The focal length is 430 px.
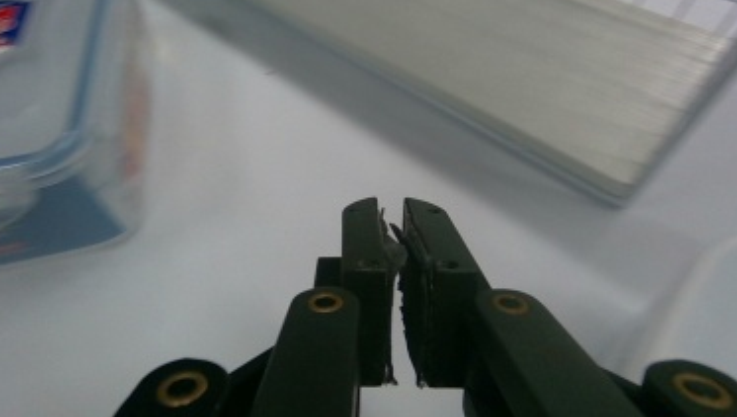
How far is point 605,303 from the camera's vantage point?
189 millimetres

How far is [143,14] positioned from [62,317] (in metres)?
0.250

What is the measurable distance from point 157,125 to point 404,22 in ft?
0.568

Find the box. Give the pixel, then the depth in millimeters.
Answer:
(26, 123), 163 millimeters

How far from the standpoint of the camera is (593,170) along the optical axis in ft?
0.701

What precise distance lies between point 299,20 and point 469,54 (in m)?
0.120

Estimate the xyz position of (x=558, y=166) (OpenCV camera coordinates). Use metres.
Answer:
(0.098, -0.022, 0.225)

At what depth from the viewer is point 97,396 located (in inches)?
6.67

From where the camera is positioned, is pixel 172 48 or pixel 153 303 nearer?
pixel 153 303

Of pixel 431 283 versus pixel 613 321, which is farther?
pixel 613 321

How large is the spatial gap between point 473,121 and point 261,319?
0.513 ft

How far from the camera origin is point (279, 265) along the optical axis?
0.202 metres

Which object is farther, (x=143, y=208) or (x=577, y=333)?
(x=143, y=208)

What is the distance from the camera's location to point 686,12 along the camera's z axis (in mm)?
290

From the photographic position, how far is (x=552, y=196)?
222 mm

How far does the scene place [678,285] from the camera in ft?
0.632

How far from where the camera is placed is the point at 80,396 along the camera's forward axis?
170mm

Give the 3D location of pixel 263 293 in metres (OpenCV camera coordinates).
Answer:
(-0.048, 0.039, 0.195)
